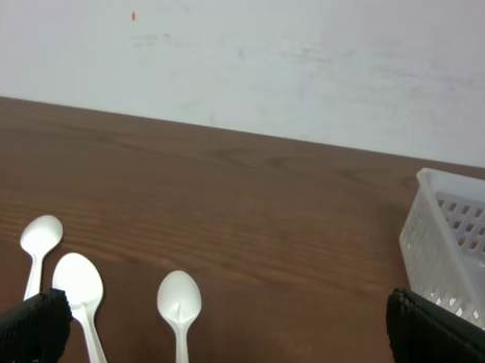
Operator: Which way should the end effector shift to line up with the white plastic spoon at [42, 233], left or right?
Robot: Left
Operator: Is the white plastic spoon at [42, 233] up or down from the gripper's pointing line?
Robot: Down
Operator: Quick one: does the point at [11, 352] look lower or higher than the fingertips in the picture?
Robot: Lower
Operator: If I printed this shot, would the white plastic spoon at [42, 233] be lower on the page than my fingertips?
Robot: No
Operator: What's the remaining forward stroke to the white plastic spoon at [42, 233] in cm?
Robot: About 21.1 centimeters
